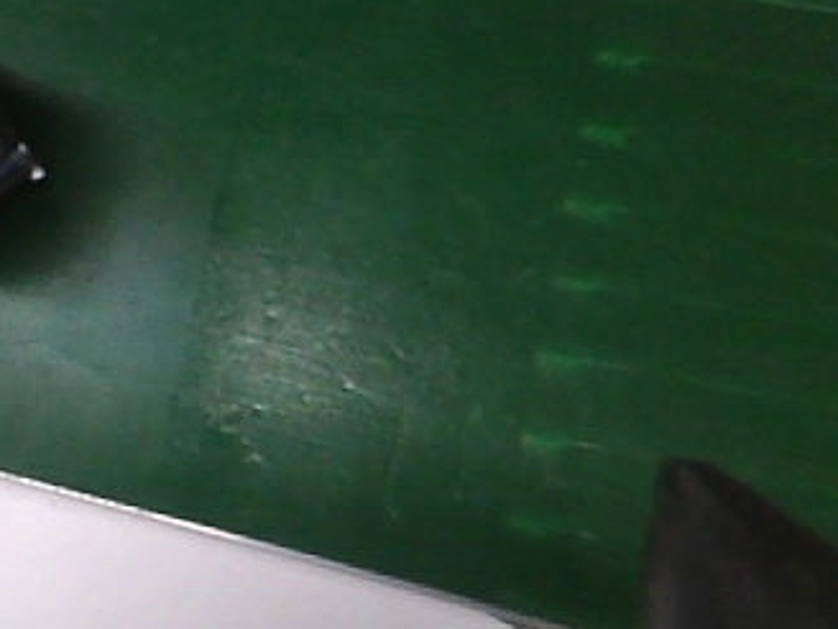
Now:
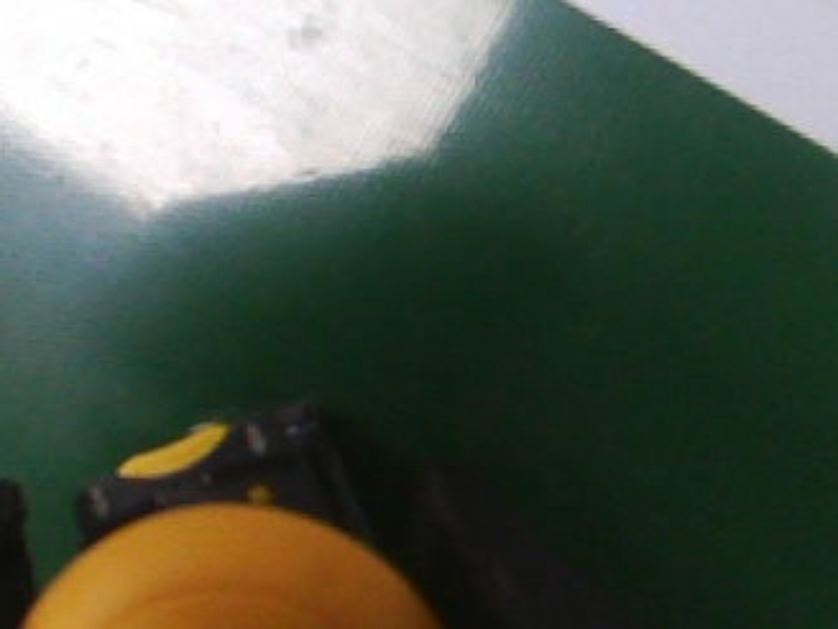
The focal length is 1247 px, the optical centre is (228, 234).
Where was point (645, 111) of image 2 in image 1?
out of view
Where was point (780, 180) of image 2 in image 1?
out of view
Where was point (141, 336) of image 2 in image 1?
out of view
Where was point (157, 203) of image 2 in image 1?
out of view
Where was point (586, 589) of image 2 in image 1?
on the gripper
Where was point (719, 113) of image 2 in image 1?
out of view
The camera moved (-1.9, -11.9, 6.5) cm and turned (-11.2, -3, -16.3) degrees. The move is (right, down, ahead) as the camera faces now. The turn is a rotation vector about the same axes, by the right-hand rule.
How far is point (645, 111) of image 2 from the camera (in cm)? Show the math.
In image 1: out of view, so can't triangulate
Estimated depth ≈ 16.3 cm
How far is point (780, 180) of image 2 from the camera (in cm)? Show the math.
In image 1: out of view, so can't triangulate
Estimated depth ≈ 16.1 cm
